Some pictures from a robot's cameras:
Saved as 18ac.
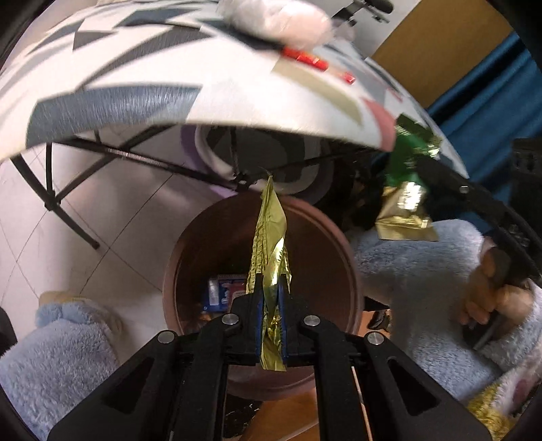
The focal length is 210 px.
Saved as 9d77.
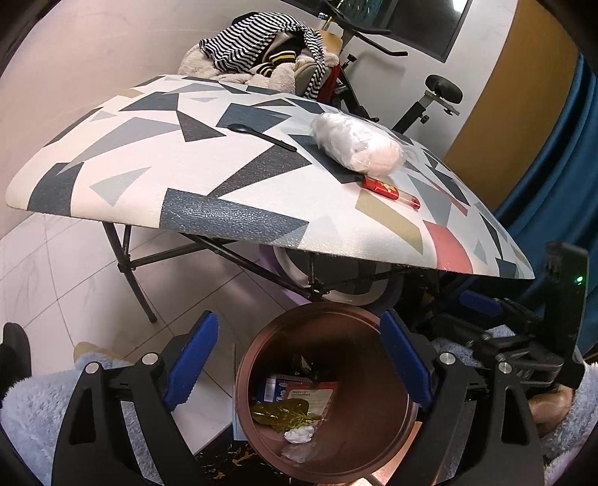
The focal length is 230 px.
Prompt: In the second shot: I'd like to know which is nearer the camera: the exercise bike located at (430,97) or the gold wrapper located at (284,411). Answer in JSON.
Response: {"answer": "gold wrapper"}

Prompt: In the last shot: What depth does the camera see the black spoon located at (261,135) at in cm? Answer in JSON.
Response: {"answer_cm": 27.1}

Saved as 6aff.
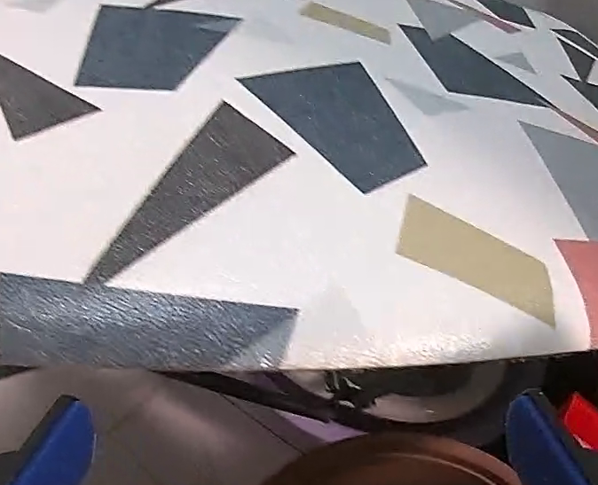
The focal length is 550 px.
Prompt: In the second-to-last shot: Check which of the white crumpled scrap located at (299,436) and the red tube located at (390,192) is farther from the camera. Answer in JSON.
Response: {"answer": "white crumpled scrap"}

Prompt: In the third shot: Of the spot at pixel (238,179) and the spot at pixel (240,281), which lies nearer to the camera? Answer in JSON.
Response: {"answer": "spot at pixel (240,281)"}

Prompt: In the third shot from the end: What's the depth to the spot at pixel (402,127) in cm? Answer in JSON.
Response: {"answer_cm": 11.7}

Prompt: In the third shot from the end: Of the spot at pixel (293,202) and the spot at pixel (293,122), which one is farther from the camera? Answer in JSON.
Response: {"answer": "spot at pixel (293,202)"}

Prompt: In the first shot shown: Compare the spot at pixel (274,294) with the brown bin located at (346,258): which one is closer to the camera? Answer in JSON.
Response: {"answer": "spot at pixel (274,294)"}

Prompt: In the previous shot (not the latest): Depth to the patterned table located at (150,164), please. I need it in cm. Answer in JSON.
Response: {"answer_cm": 17.6}

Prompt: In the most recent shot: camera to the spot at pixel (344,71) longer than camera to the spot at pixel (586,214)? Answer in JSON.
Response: {"answer": true}

